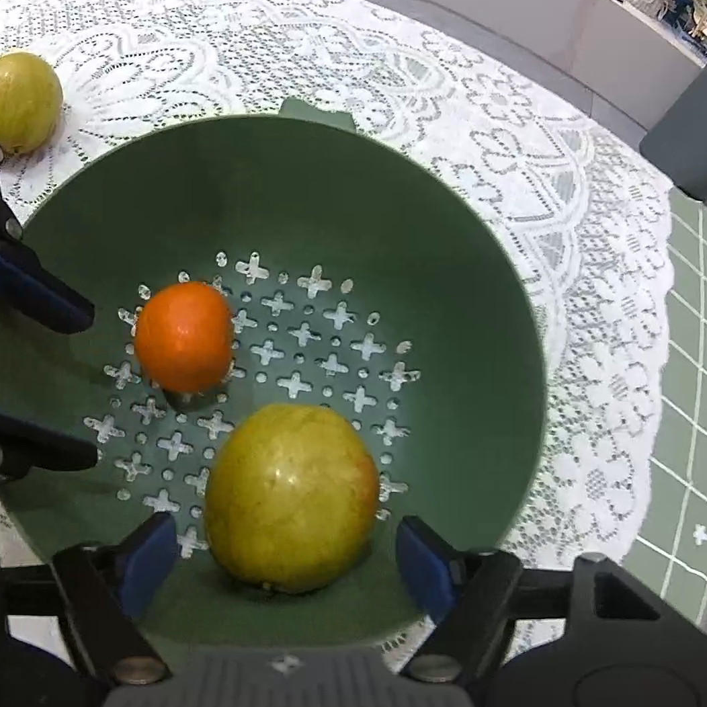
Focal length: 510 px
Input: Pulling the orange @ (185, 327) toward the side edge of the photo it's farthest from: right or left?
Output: Right
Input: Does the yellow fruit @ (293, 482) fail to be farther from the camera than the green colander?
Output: Yes
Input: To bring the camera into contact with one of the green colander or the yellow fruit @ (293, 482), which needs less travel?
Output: The yellow fruit
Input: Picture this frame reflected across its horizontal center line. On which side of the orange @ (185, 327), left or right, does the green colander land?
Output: Right
